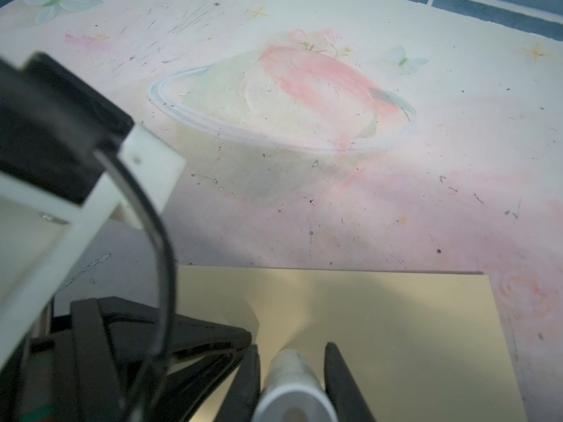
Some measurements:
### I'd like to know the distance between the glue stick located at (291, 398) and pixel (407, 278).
roughly 13.3 cm

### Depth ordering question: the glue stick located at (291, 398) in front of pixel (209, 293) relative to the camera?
yes

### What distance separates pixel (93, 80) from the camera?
roughly 28.0 cm

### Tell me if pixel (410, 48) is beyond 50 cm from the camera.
no

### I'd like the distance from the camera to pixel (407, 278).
roughly 16.6 cm

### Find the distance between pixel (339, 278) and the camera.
roughly 16.9 cm

